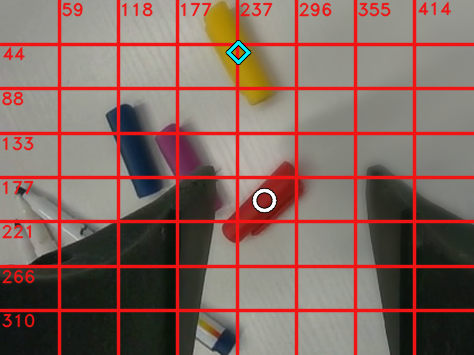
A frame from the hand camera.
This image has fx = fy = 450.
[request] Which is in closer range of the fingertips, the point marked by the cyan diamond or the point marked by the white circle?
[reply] point marked by the white circle
